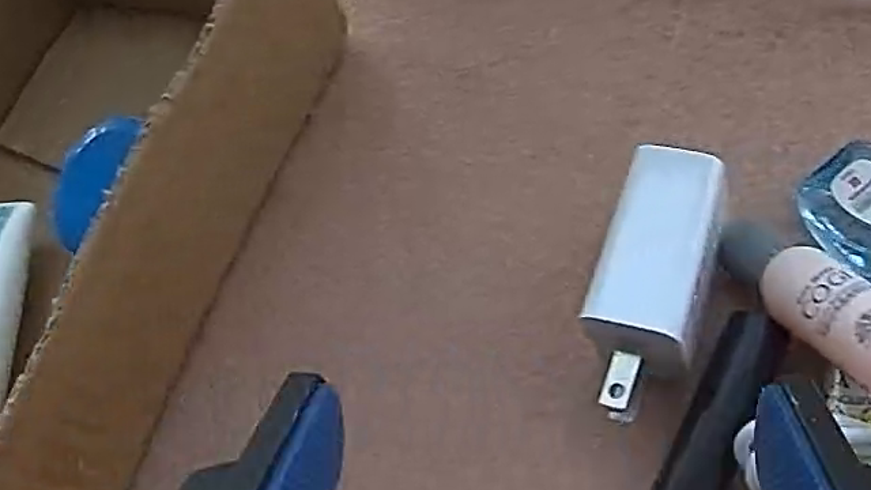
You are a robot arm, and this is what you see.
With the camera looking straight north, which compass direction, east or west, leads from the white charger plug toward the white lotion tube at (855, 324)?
east

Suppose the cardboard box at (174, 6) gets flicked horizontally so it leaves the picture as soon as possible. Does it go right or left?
left

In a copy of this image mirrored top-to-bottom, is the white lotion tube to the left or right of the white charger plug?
right

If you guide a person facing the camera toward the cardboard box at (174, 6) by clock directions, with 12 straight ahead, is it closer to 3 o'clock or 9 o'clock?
3 o'clock

